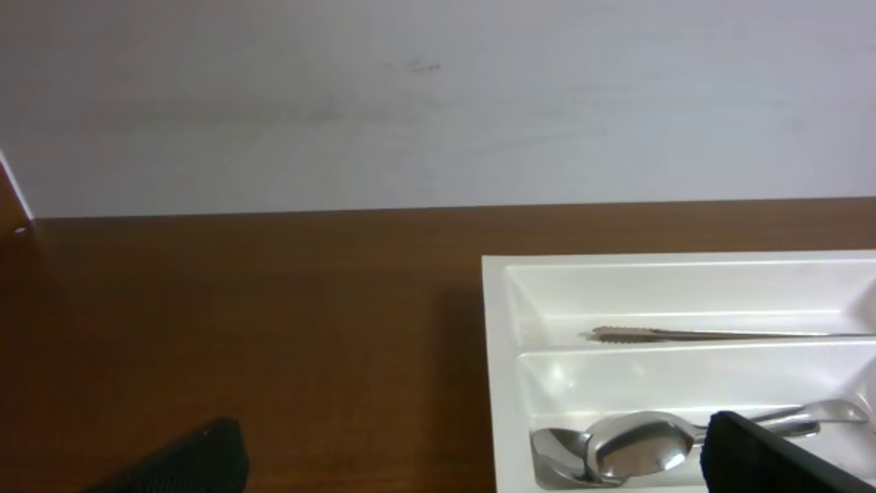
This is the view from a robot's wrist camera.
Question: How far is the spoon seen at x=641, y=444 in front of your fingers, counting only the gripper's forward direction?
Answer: 146 mm.

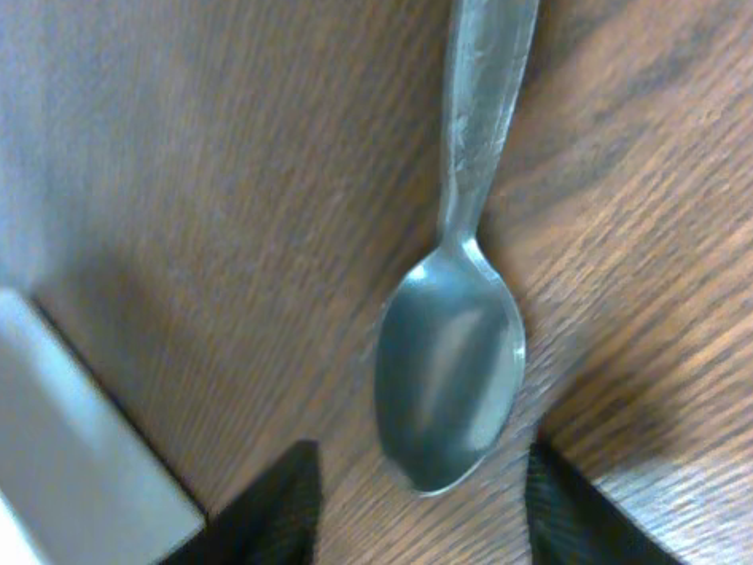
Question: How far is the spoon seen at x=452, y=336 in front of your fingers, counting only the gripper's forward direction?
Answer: 5 mm.

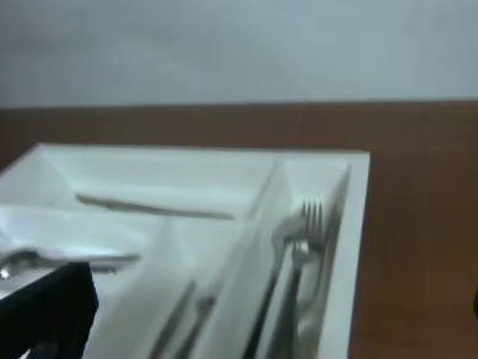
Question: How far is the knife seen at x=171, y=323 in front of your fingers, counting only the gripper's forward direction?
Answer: 160 mm.

